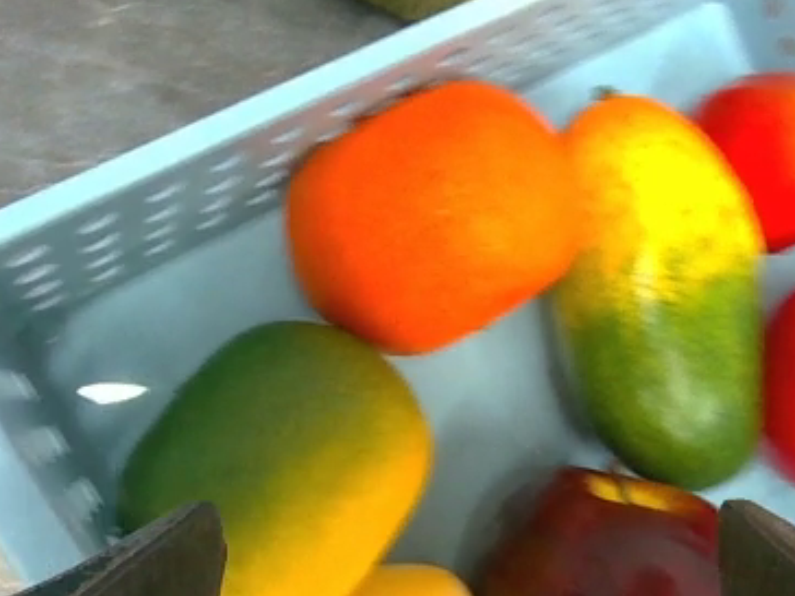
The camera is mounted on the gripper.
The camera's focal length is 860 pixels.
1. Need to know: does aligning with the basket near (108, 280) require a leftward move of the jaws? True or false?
true
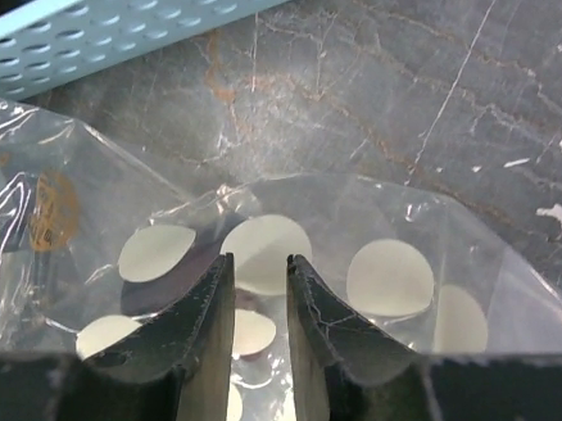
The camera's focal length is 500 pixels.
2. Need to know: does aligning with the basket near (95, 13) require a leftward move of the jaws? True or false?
true
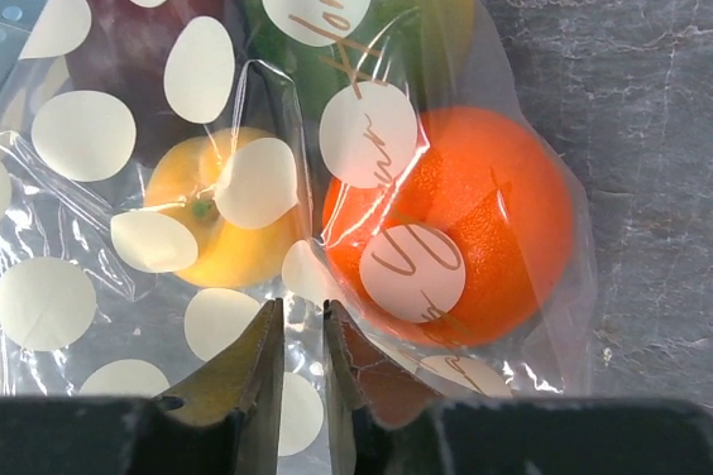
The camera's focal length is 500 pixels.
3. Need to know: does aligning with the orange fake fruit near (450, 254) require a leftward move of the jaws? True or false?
false
